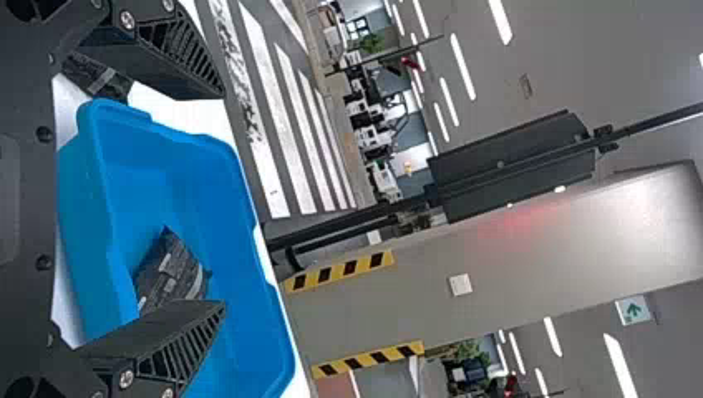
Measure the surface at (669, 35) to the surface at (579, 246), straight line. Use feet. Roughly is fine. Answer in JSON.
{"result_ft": 4}
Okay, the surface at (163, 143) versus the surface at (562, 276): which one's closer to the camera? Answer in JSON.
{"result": "surface at (163, 143)"}
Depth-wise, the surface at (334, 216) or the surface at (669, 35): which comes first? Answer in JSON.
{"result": "surface at (669, 35)"}
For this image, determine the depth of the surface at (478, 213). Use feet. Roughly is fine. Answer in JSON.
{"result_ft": 6}
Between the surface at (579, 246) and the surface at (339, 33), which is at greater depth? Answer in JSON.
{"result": "surface at (339, 33)"}
